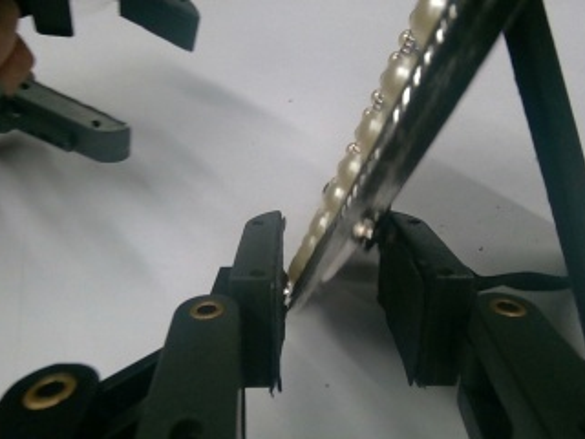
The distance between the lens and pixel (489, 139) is 21 cm.
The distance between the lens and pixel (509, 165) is 19 cm.
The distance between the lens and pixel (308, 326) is 15 cm.
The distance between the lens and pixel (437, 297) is 7 cm.
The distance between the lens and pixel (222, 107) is 25 cm.
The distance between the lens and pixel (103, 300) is 17 cm.
